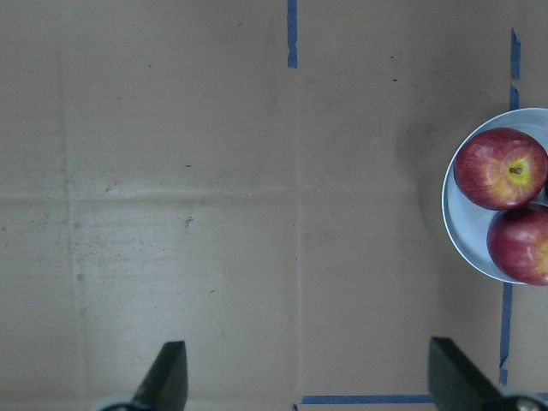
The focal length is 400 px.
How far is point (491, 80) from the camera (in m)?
0.421
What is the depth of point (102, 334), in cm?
45.3
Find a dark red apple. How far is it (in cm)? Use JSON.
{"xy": [501, 166], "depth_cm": 35.9}
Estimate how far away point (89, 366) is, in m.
0.457
